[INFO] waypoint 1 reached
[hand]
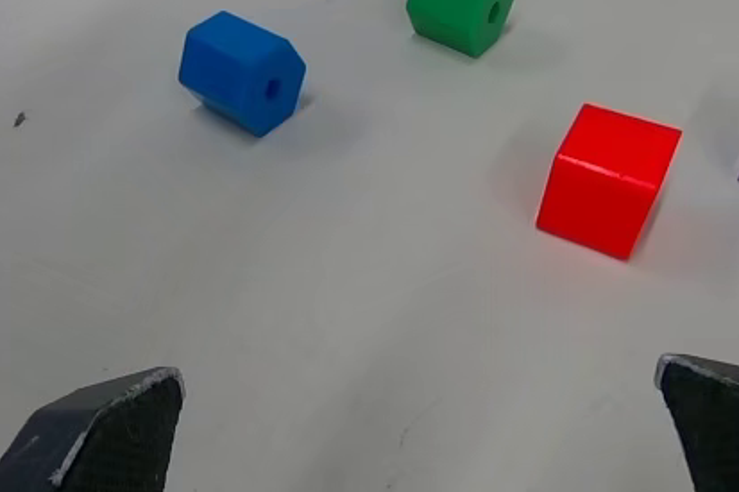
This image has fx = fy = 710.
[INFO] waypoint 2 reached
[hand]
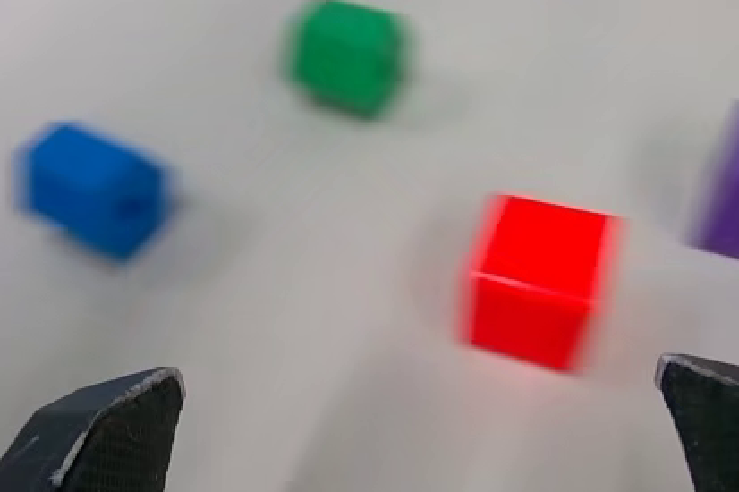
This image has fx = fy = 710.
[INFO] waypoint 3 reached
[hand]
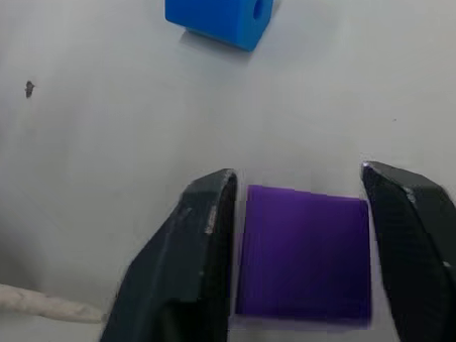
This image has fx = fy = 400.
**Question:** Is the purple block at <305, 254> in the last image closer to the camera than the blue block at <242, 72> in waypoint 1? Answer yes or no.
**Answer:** Yes.

